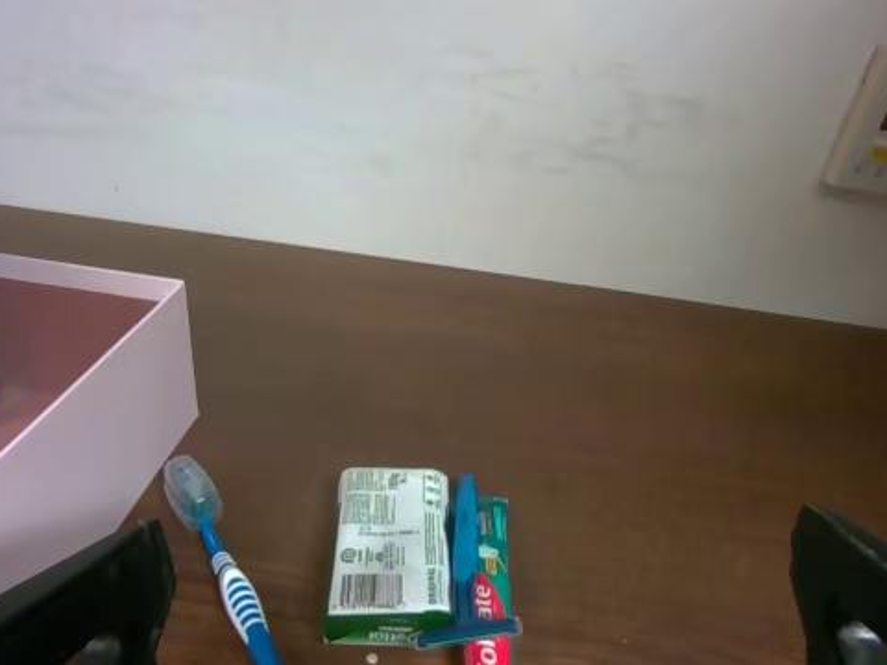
<question>Measuring distance in pixels from the image's bottom edge, which of the toothpaste tube at (486,592) or the blue toothbrush at (191,490) is closer?
[a] the toothpaste tube
[b] the blue toothbrush</question>
<answer>a</answer>
<question>If this photo were cropped to just its right half, would most of the blue toothbrush at (191,490) survive the crop?
[a] no
[b] yes</question>
<answer>a</answer>
<question>Swiping on a touchscreen showing this image from the blue toothbrush at (191,490) straight over to the toothpaste tube at (486,592), would the swipe go right or left?
[a] right
[b] left</question>
<answer>a</answer>
